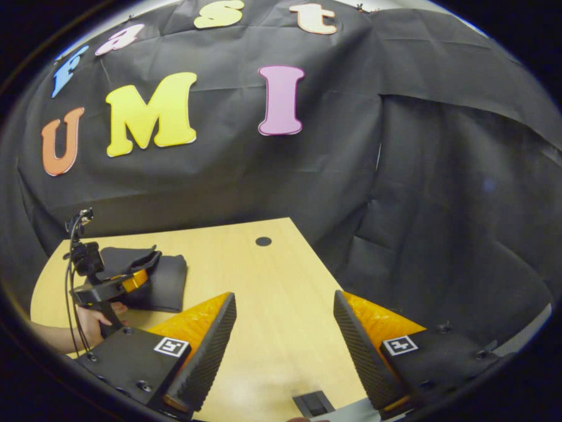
From the camera's point of view, which is nearer: the spot at pixel (359,164) or the jeans near (167,284)?

the jeans near (167,284)

From the camera's point of view, is the spot at pixel (442,168) more than 94 centimeters away? Reply YES or NO.

NO

I need to know which of the spot at pixel (401,171) and the spot at pixel (255,325) is farther from the camera.

the spot at pixel (401,171)

I want to know how far the spot at pixel (408,205) is from the camera. (in cm)

~67.7 centimeters

what depth is the spot at pixel (219,121) at
(in cm)

~61.4 centimeters

Tell me the distance from the viewpoint to the spot at pixel (115,235). (in cm)

~68.1 centimeters

How far from the jeans near (167,284) is the spot at pixel (359,164) in cm?

~85.2 centimeters

